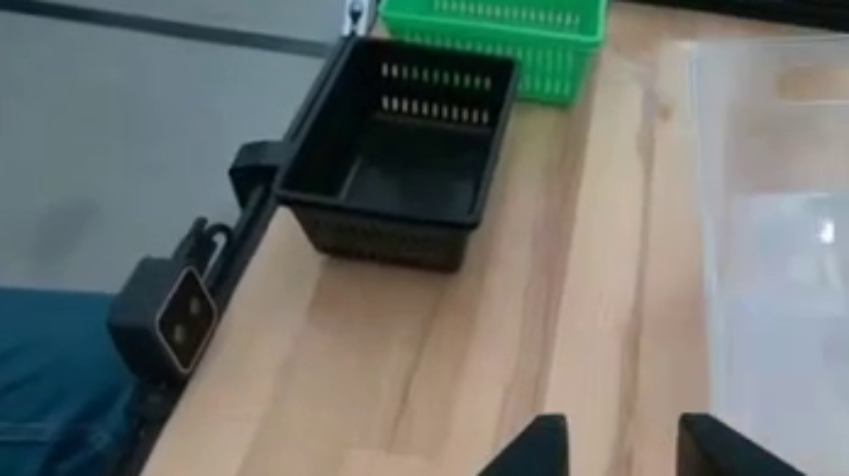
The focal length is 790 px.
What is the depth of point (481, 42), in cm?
52.2
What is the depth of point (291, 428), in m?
0.389
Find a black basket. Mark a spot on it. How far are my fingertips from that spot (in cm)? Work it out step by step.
Where the fingertips would meet: at (619, 443), depth: about 10.9 cm
Black basket: at (398, 133), depth: about 52.9 cm
Ahead = object depth - fingertip depth = 52.9 - 10.9 = 42.0 cm
Right of the fingertips: about -10.7 cm
Down from the fingertips: about -13.6 cm
Total distance = sqrt(ahead^2 + right^2 + down^2) = sqrt(42.0^2 + (-10.7)^2 + (-13.6)^2) = 45.4 cm
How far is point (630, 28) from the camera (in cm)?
63.8
